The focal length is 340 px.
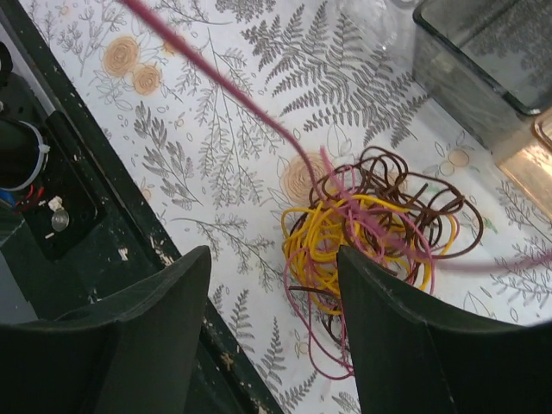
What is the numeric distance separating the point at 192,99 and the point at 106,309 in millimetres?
234

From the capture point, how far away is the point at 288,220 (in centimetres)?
24.4

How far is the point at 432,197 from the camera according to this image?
21.9cm

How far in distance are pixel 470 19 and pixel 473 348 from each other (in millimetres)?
253

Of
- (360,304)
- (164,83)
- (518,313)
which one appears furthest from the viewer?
(164,83)

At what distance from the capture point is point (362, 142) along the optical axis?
23.6 cm

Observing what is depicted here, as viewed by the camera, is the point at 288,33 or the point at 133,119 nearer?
the point at 288,33

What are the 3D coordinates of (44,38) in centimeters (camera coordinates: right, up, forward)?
(-23.6, 17.6, 34.1)

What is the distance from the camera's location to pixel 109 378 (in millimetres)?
61

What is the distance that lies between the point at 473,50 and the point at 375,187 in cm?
11.2

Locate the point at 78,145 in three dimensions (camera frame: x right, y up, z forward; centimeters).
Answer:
(-18.6, 6.2, 31.6)

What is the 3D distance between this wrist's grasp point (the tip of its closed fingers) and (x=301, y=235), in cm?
6.6

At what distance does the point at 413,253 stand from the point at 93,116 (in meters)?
0.295

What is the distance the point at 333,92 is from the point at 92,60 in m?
0.235

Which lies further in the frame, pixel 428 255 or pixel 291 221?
pixel 291 221

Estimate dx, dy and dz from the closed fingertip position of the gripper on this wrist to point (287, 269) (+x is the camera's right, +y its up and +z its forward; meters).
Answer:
(0.009, -0.022, 0.086)

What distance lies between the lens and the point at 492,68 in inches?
8.59

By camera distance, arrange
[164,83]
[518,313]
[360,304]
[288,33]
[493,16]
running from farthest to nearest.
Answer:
[164,83] → [288,33] → [493,16] → [518,313] → [360,304]

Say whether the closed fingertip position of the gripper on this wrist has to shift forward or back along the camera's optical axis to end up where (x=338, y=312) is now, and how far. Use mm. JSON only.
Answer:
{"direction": "forward", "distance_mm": 73}

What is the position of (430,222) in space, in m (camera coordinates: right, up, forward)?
(0.098, -0.007, 0.214)

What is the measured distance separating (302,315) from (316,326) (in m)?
0.012

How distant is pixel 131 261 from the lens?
0.284m

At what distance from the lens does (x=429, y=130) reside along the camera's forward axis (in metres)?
0.225

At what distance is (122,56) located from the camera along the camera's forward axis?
0.309m

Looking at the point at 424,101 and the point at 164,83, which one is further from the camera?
the point at 164,83

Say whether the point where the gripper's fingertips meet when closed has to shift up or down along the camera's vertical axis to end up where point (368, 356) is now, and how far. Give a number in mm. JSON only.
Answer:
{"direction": "down", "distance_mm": 24}

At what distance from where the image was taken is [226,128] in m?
0.268
